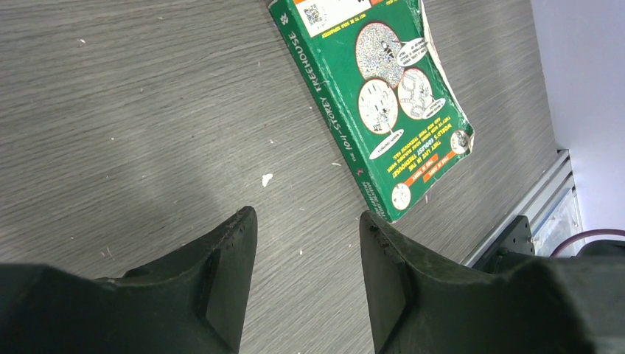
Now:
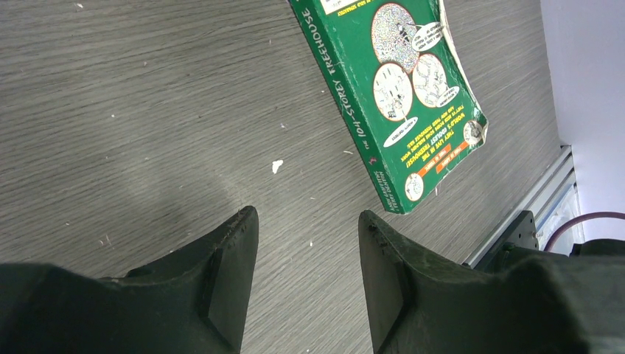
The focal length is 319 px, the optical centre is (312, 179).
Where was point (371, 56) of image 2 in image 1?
[355, 73]
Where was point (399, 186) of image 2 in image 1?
[386, 195]
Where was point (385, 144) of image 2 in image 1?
[371, 157]
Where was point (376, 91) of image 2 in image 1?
[362, 106]
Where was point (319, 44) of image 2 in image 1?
[305, 64]
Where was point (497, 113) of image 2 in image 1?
[488, 121]
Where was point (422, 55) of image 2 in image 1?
[407, 70]
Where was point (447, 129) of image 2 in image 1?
[434, 139]
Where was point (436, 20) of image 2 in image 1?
[420, 36]
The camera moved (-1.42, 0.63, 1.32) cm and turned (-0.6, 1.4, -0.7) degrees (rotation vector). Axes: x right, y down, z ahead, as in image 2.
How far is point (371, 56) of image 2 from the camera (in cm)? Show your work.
Match in image 1: (355, 73)
Lens distortion: small
With the camera's turn undone = (355, 73) rotated by (0.6, -1.4, 0.7) degrees = (349, 70)
Disparity in x = 349 − 371 = -22 px
Pixels from centre = 349 − 312 = 37 px
Depth = (focal length × move right − pixels from centre × move ahead) / disparity = (319 × (-1.42) − 37 × 1.32) / (-22) = (-452.98 − 48.84) / (-22) = -501.82 / (-22) = 22.8 cm
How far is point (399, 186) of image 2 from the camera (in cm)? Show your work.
Match in image 1: (386, 195)
Lens distortion: small
With the camera's turn undone = (386, 195) rotated by (0.6, -1.4, 0.7) degrees = (378, 192)
Disparity in x = 378 − 399 = -21 px
Pixels from centre = 378 − 312 = 66 px
Depth = (focal length × move right − pixels from centre × move ahead) / disparity = (319 × (-1.42) − 66 × 1.32) / (-21) = (-452.98 − 87.12) / (-21) = -540.1 / (-21) = 25.7 cm
